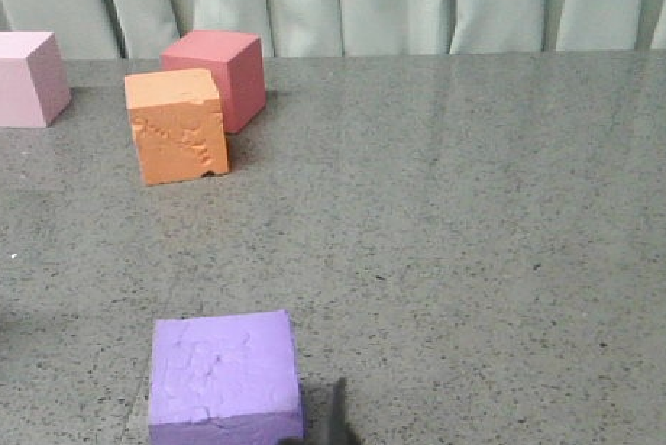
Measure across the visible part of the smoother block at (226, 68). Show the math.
Real size ~ 8.2 cm
Endpoints: (190, 33), (263, 104)
Apparent size = sqrt((263 - 190)**2 + (104 - 33)**2) = 102 px
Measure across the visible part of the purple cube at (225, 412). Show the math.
Real size ~ 5.6 cm
Endpoints: (150, 421), (299, 405)
Apparent size = sqrt((299 - 150)**2 + (421 - 405)**2) = 150 px
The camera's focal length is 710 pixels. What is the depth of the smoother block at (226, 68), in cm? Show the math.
Depth = focal length * real size / apparent size = 710 * 8.2 / 102 = 57.1 cm
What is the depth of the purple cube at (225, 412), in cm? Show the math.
Depth = focal length * real size / apparent size = 710 * 5.6 / 150 = 26.5 cm
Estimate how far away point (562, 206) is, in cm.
47.9
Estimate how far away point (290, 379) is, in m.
0.282
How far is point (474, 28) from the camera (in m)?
0.686
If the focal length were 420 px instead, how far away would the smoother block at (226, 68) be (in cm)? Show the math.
Depth = focal length * real size / apparent size = 420 * 8.2 / 102 = 33.8 cm
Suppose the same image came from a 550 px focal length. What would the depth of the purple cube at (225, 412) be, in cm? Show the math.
Depth = focal length * real size / apparent size = 550 * 5.6 / 150 = 20.5 cm
